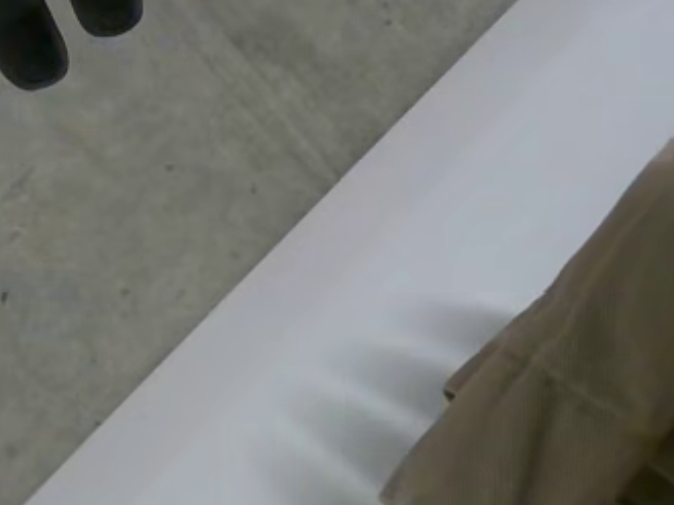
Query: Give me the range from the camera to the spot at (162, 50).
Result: The camera is 52.5cm from the spot at (162, 50).
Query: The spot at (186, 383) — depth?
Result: It's roughly 44.9cm from the lens.
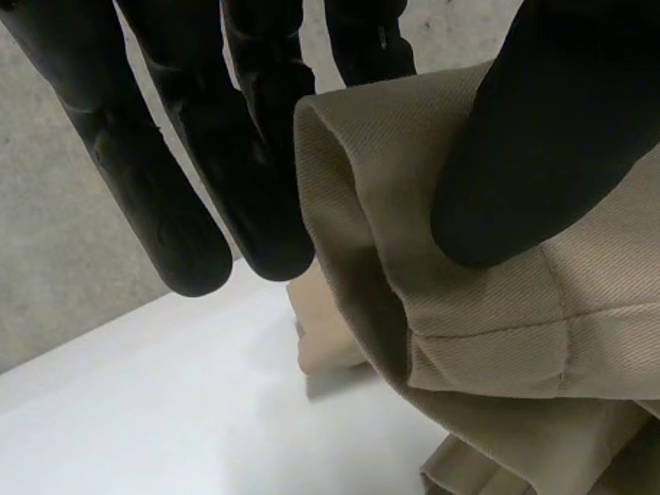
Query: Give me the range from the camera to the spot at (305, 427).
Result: The camera is 27.3cm from the spot at (305, 427).
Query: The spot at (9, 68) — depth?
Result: It's roughly 58.8cm from the lens.
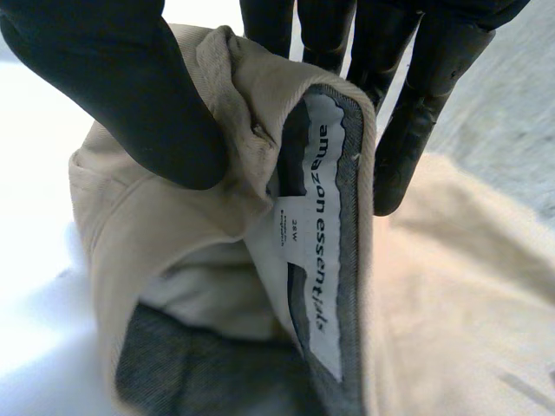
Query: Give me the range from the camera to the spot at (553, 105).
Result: The camera is 56.1cm from the spot at (553, 105).
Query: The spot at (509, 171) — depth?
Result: It's roughly 60.7cm from the lens.
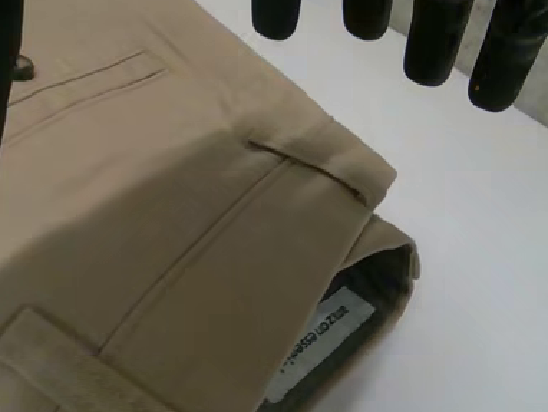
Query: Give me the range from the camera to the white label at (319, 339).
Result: The camera is 20.6cm from the white label at (319, 339).
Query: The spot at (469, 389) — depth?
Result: It's roughly 22.9cm from the lens.
